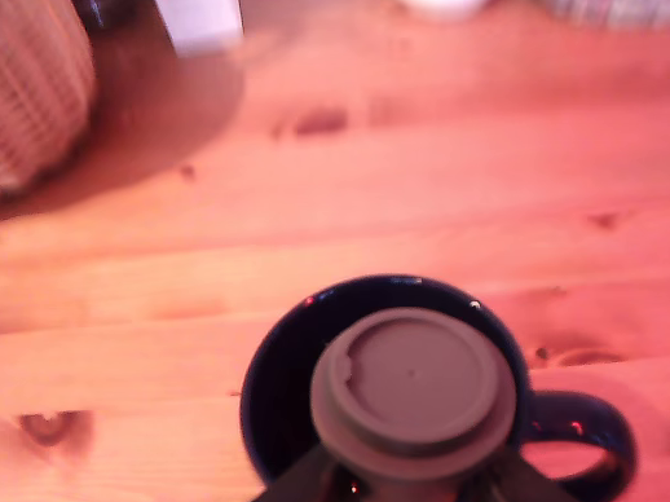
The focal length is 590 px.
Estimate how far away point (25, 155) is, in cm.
32.5
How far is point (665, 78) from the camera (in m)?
0.399
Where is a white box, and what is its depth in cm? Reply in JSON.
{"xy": [199, 16], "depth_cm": 43.9}
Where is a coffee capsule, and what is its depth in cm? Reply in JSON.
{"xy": [410, 384], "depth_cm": 9.7}
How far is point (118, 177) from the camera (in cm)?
37.2
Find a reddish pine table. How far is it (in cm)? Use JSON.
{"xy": [484, 190], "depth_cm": 35.0}
